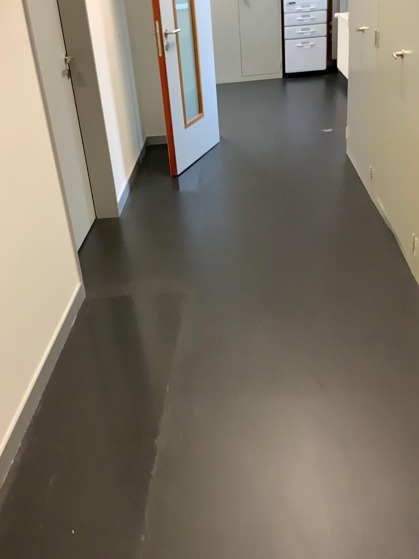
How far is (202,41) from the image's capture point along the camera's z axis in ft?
15.6

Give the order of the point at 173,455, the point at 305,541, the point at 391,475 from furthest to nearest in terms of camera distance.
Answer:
the point at 173,455
the point at 391,475
the point at 305,541

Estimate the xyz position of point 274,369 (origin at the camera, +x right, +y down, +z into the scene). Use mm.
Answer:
(253, 352, 2423)

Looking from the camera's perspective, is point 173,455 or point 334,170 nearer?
point 173,455

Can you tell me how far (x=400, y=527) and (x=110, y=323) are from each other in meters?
1.55

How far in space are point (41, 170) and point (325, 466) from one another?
1.63m

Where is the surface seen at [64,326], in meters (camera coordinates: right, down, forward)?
(-0.67, 0.21, 2.79)

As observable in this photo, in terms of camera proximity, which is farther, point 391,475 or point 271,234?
point 271,234

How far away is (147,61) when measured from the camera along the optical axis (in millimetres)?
4670

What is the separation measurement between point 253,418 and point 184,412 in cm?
25

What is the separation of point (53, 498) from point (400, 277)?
1.90 m

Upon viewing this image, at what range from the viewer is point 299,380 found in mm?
2344

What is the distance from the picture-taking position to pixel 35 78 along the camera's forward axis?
2587 mm

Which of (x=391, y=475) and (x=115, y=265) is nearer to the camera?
(x=391, y=475)

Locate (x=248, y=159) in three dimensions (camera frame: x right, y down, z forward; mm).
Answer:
(303, -941, 4765)

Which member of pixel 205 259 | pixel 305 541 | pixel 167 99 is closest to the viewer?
pixel 305 541

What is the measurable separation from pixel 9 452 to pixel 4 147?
42.1 inches

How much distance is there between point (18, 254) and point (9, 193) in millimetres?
226

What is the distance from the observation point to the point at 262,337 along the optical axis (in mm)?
2628

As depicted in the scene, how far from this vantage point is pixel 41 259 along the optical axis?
2.52m

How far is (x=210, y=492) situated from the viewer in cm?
191

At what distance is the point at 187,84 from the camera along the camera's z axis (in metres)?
4.63

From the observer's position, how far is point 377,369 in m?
2.37
